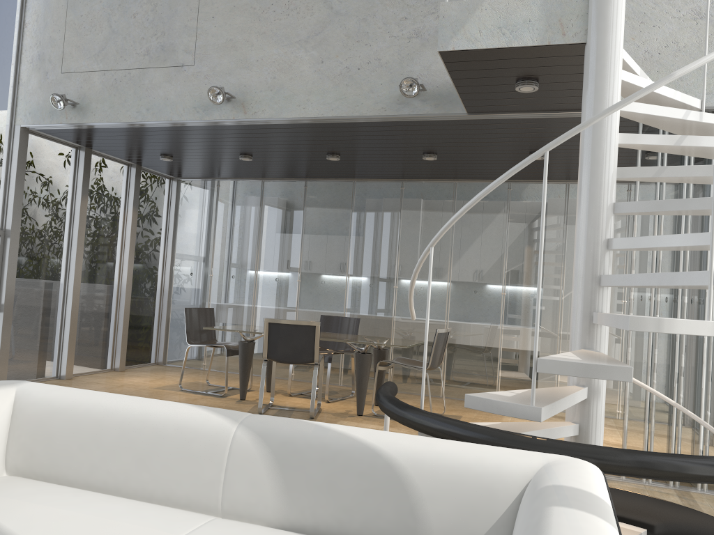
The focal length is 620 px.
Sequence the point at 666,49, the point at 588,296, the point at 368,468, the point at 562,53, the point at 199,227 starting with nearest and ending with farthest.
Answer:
the point at 368,468 < the point at 588,296 < the point at 562,53 < the point at 666,49 < the point at 199,227

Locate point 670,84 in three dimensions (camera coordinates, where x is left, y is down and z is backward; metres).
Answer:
(-2.26, -1.32, -4.46)

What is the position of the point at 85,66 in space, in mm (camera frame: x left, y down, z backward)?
(2683, -1987, -6108)

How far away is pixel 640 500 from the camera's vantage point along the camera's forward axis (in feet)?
13.6

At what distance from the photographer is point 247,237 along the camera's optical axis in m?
8.55

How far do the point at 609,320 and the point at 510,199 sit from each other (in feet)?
15.6

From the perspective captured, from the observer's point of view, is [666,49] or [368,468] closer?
[368,468]

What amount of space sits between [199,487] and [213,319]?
524 cm

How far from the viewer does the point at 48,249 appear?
6894mm

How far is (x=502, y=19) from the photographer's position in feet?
11.8

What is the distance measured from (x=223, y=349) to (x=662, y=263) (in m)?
5.86

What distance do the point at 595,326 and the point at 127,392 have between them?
5035 millimetres

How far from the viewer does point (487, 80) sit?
4137mm

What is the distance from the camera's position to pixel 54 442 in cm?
250

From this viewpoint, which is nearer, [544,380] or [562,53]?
[562,53]

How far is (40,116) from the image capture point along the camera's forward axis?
6248 mm

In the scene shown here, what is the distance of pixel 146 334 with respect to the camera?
861 cm

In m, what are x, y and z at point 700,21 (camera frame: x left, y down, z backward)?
(-2.46, -1.76, -4.42)

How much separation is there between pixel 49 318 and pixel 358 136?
13.3 feet

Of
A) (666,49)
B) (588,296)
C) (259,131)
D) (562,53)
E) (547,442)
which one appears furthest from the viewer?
(259,131)

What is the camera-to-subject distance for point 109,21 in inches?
238

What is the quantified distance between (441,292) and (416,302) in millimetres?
331

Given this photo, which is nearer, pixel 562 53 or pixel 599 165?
pixel 599 165
